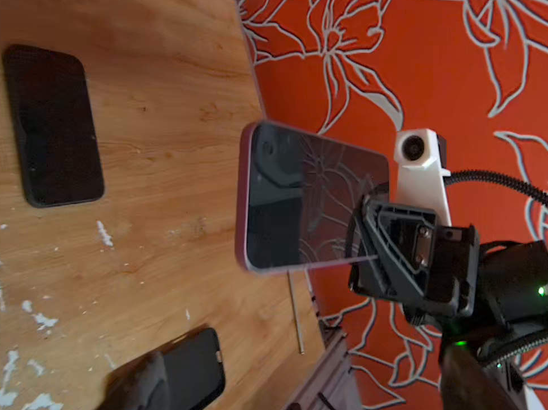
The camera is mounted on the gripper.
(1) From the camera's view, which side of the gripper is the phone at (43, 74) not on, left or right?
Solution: Right
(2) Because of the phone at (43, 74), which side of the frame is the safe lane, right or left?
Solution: Right
